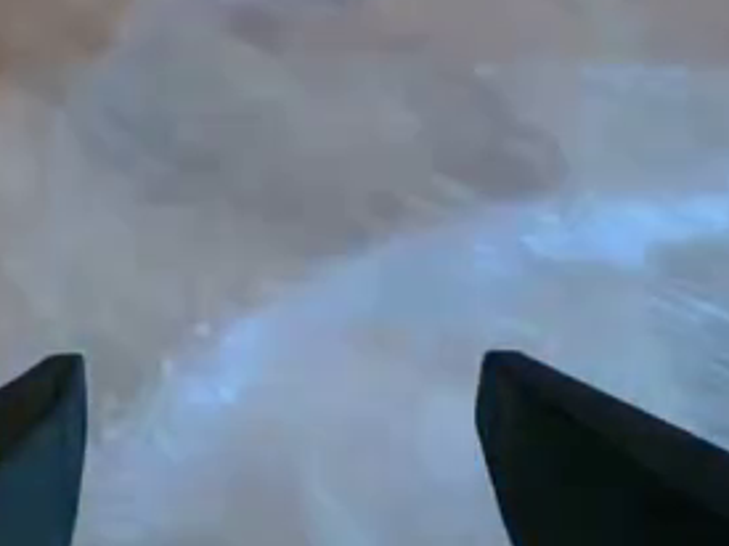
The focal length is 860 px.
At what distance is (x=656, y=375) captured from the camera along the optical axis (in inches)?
8.10

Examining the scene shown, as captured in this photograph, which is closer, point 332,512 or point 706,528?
point 706,528

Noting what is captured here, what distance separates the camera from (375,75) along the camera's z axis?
0.515ft

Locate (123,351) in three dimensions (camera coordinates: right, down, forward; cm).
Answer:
(-4.3, 1.4, 14.8)

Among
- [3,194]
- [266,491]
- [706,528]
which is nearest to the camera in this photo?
[706,528]

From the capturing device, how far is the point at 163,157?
0.469 ft

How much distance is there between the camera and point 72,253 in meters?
0.140

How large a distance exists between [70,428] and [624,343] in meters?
0.142

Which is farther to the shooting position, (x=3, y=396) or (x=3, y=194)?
(x=3, y=194)

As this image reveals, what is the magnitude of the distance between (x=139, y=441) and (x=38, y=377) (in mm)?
69

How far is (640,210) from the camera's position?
0.630 feet

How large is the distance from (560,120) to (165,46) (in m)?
0.081

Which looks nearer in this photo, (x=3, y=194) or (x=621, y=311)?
(x=3, y=194)

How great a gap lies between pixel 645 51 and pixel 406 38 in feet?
0.177

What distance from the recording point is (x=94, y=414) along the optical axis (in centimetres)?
14.8

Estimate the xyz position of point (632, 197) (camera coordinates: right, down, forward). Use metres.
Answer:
(0.055, -0.016, 0.190)

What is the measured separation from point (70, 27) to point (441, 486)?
0.118 meters

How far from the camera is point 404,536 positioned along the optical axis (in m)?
0.185

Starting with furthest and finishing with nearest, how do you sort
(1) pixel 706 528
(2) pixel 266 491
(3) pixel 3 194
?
(2) pixel 266 491, (3) pixel 3 194, (1) pixel 706 528

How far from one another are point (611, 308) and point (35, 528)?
0.477 ft

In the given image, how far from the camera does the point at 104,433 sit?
0.150m

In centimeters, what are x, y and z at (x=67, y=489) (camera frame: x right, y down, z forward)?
(-3.1, 2.3, 8.7)

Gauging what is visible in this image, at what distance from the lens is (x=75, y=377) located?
9.1cm
